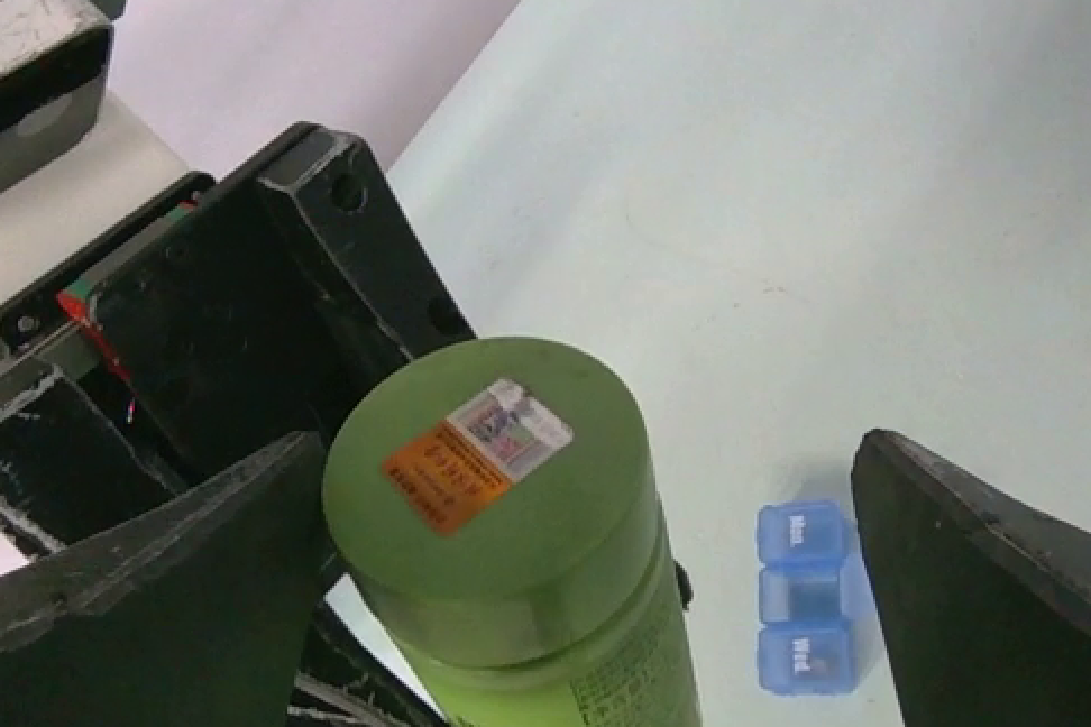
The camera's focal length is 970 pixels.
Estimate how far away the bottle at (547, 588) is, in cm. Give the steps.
Real size ≈ 4.4 cm
Edges: (385, 629), (673, 558)
Size in pixels = √((673 - 385)² + (629 - 558)²) = 297 px
Depth = focal length × real size / size in pixels = 970 × 4.4 / 297 = 14.4 cm
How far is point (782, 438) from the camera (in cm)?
50.2
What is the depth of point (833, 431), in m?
0.490
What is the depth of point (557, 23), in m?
0.758
